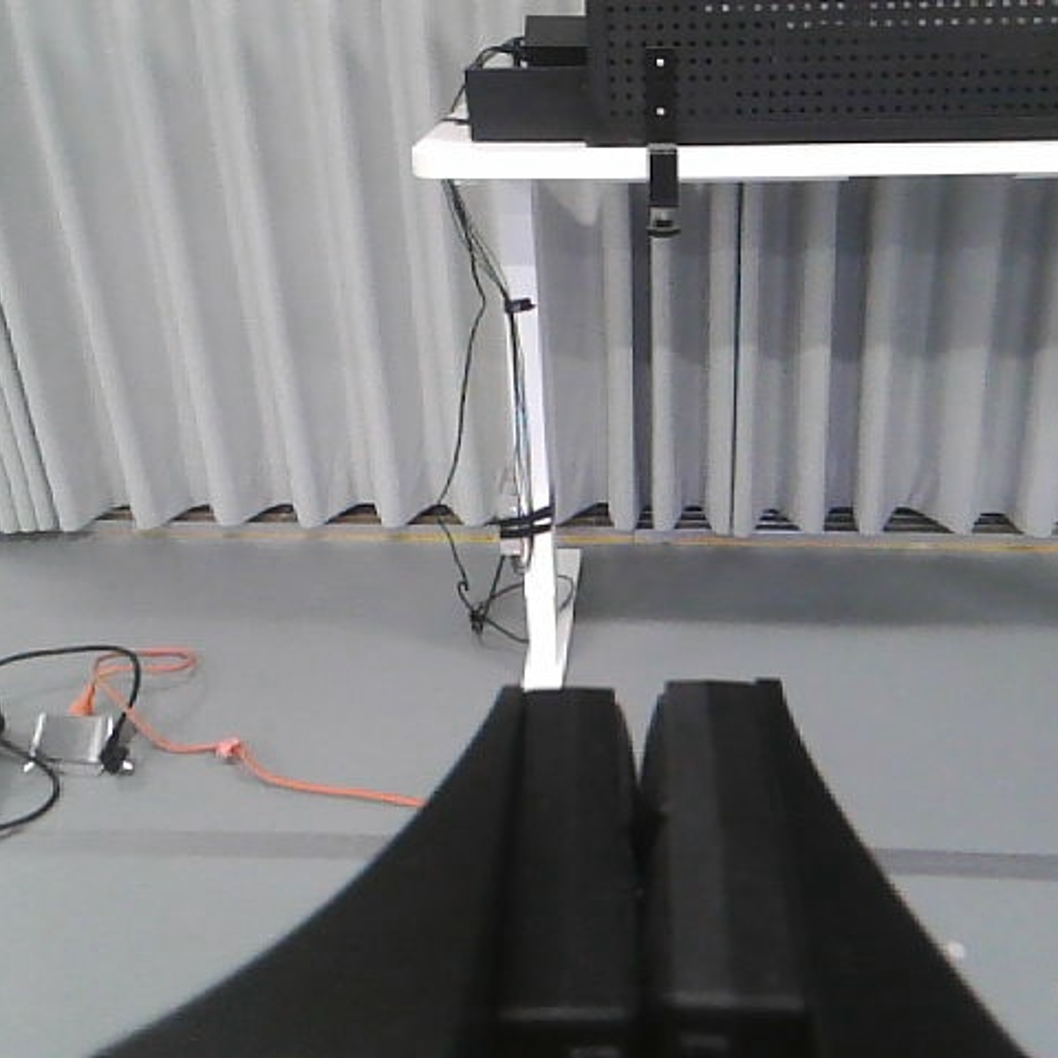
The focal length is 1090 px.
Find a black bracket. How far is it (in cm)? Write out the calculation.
Location: (660, 65)
Endpoints: (659, 49), (665, 236)
Span in pixels = √((665 − 659)² + (236 − 49)²) = 187 px
Real span ≈ 17.9 cm
Distance = focal length × real span ÷ span in pixels = 1090 × 17.9 ÷ 187 = 104.3 cm
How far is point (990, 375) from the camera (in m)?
1.94
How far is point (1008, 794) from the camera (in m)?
1.46
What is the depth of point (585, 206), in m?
1.87
